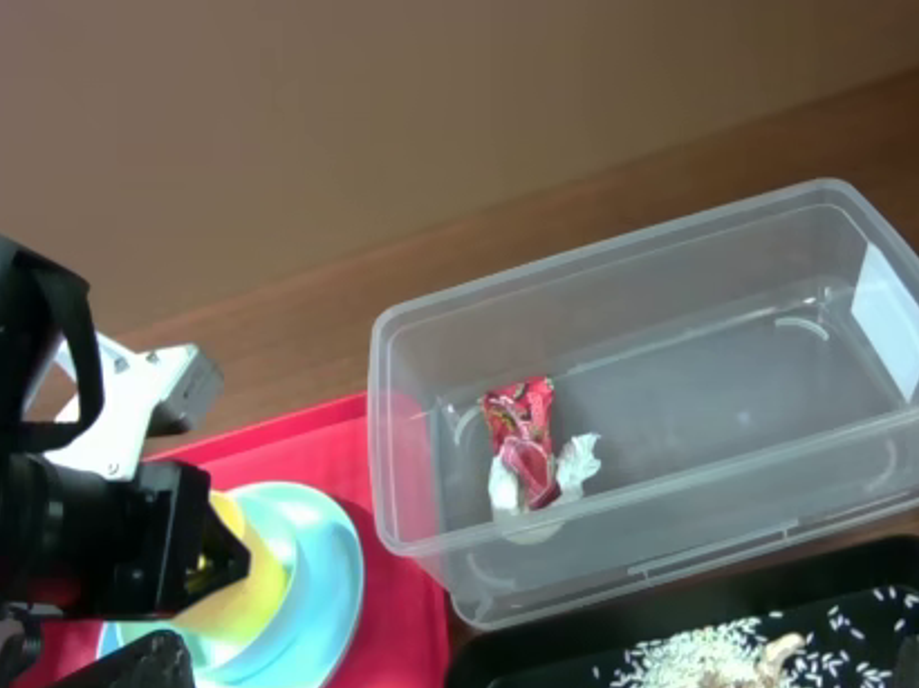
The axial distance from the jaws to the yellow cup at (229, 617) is 9 in.
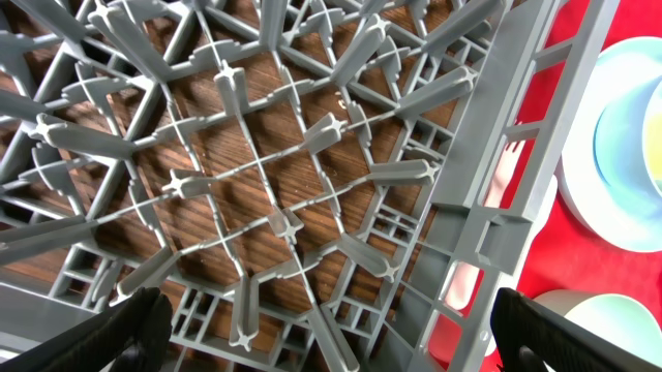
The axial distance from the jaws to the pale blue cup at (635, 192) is 7 in.
